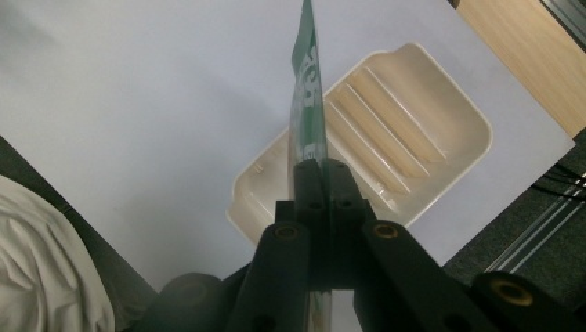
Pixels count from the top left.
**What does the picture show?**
A black gripper holds a thin, clear and green packet over a cream ribbed tray on a white surface, with some white fabric at the lower left.

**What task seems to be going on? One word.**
Placing

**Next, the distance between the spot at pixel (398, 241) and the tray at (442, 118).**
roughly 29.0 cm

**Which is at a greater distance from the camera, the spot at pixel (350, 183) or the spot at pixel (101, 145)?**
the spot at pixel (101, 145)

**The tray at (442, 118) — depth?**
roughly 31.8 cm

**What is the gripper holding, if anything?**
It is holding a thin, shiny packet with green and clear parts.

